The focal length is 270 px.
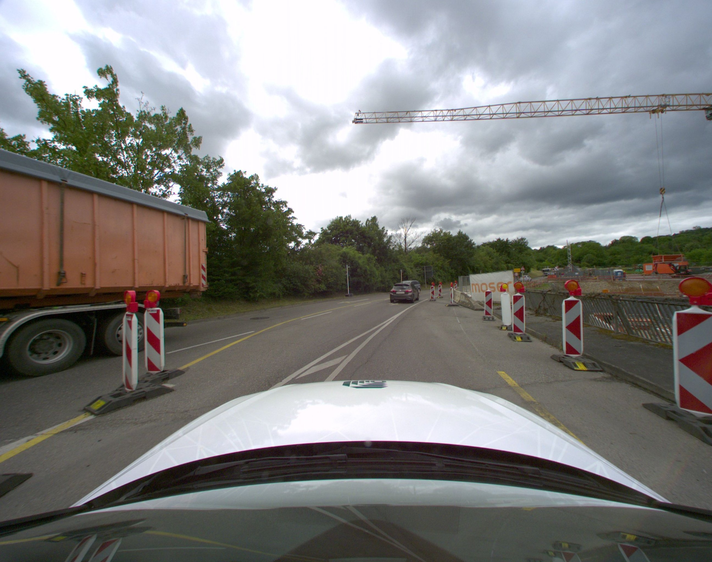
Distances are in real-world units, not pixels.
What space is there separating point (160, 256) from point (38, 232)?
2.24 meters

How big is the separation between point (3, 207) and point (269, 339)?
5352 millimetres

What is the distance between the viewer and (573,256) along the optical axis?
5910cm

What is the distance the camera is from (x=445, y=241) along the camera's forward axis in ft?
177

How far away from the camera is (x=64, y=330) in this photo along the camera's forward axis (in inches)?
198

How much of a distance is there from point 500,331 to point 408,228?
140 ft

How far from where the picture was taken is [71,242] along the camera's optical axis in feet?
17.0

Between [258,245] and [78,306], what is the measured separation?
12833 millimetres

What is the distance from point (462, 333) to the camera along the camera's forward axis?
7765mm

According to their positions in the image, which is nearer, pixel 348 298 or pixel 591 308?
pixel 591 308

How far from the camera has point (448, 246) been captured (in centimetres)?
5489

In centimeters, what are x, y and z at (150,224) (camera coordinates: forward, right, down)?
(668, -529, -135)

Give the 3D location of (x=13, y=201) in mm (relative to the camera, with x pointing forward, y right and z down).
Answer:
(4477, -5841, -1302)

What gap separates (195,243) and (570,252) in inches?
2872

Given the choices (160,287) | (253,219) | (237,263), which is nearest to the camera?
(160,287)

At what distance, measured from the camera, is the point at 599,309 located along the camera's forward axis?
7482 millimetres

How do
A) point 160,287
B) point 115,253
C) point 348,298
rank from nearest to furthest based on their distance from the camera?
point 115,253 < point 160,287 < point 348,298

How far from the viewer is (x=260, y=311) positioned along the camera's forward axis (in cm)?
1461

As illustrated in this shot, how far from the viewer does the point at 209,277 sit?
27.5 ft

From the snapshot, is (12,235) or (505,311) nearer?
(12,235)

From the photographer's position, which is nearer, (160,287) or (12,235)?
(12,235)

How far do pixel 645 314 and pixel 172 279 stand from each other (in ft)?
37.9

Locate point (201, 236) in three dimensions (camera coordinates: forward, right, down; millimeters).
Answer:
(8136, -4874, -1278)
